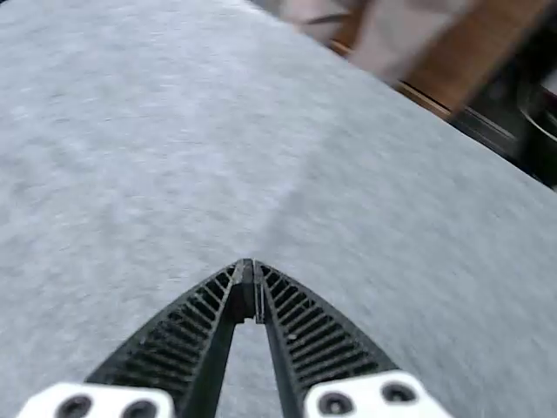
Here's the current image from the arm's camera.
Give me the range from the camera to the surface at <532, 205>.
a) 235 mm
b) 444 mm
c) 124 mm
b

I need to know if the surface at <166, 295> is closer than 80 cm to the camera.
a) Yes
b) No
a

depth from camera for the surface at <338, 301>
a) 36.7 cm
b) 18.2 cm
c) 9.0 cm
a

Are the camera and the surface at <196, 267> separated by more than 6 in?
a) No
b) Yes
b

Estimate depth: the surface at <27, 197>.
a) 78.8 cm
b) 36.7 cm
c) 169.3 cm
b

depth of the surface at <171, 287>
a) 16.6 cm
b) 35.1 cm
b

